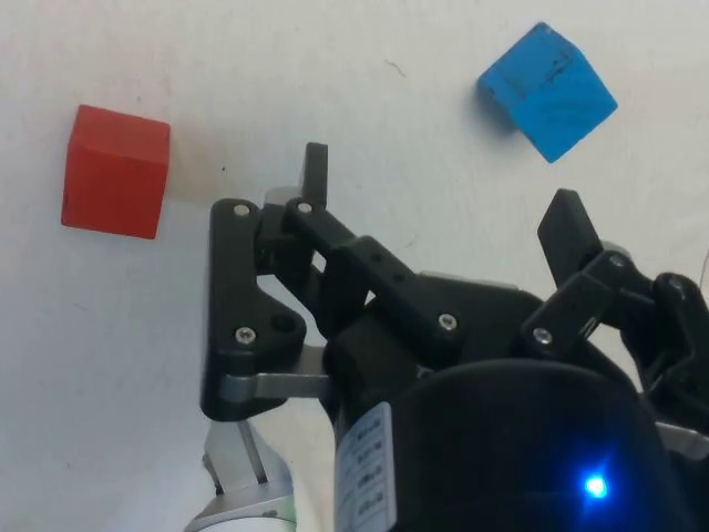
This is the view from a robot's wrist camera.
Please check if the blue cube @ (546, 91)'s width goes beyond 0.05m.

Yes

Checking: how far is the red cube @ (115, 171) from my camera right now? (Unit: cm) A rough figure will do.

35cm

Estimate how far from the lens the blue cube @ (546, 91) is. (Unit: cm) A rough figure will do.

37cm

